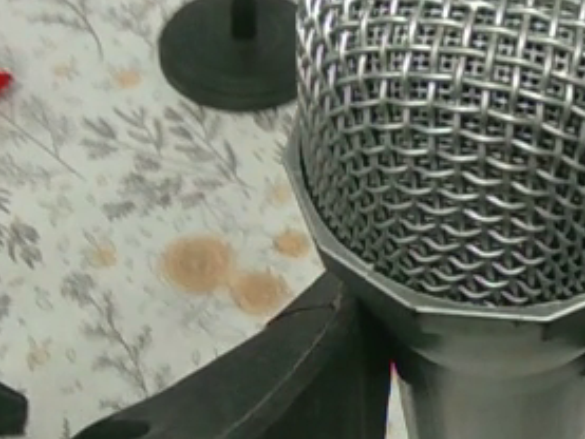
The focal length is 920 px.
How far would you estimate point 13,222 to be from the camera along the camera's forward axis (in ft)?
1.857

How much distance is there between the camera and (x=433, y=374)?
11.7 centimetres

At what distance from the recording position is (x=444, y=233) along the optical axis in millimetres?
90

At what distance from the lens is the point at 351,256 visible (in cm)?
9.9

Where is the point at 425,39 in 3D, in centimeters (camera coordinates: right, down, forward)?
(1.2, -1.6, 8.2)

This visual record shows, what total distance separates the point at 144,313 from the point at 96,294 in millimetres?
29

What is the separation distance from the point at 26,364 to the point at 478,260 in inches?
17.84

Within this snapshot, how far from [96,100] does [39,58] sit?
0.176ft

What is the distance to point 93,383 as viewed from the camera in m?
0.507

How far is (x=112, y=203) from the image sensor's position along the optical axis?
1.890 ft

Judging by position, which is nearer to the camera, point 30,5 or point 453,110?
point 453,110

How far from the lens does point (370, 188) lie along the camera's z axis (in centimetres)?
9.1

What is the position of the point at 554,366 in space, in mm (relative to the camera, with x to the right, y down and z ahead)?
(32, 18, 110)

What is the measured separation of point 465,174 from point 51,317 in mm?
470

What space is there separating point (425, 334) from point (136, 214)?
0.480 meters

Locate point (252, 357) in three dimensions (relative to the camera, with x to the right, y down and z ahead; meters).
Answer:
(-0.004, 0.014, 0.101)

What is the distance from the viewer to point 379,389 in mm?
123

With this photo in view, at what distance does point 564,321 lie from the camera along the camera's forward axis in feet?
0.311

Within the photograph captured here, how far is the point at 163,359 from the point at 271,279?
0.242 ft
